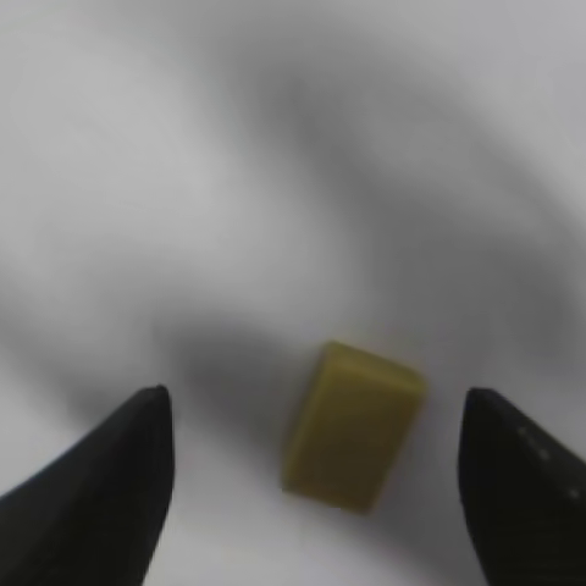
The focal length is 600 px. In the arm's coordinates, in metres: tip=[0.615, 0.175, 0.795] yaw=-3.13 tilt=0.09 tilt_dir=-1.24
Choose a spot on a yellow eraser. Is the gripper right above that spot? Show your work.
Yellow eraser: pixel (350, 423)
Spot straight below the gripper: (313, 413)
Offset right in the picture ≈ 0.008 m
Offset up in the picture ≈ -0.002 m
Picture right, in the arm's axes = (cos(yaw), sin(yaw)) = (cos(-3.13), sin(-3.13)) = (-1.000, -0.012)
Picture up, in the arm's axes = (-sin(yaw), cos(yaw)) = (0.012, -1.000)
Move = offset right × picture right + offset up × picture up = 0.008 × (-1.000, -0.012) + (-0.002) × (0.012, -1.000) = (-0.008, 0.002) m
Goal = tip + move = (0.615, 0.175) + (-0.008, 0.002) = (0.607, 0.177) m
Length of the move = √((-0.008)² + 0.002²) = 0.008 m
Lined up (within 0.02 m)? 0.008 < 0.02, so yes
